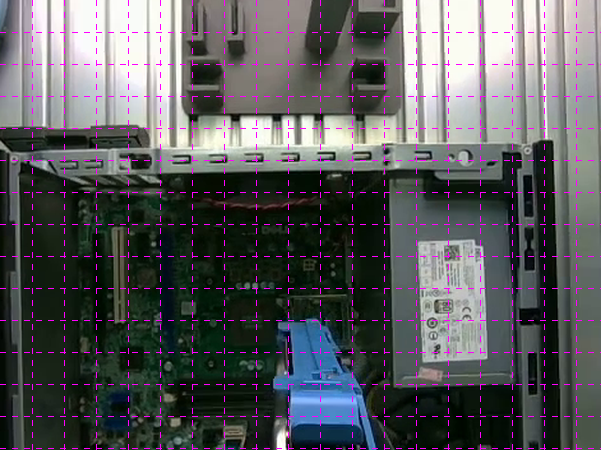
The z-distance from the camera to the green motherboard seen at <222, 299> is 457 mm.
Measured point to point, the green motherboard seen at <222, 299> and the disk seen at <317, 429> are 347 mm apart.
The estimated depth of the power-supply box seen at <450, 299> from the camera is 326 mm.
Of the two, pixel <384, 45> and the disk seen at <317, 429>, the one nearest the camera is the disk seen at <317, 429>.
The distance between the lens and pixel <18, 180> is 307 mm.
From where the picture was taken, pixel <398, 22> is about 499 mm away.
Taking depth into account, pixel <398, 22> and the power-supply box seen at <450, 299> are 300 mm apart.
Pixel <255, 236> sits 462 mm from the camera.
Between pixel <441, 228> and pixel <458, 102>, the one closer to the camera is pixel <441, 228>.
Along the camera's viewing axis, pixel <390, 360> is 330 mm out.
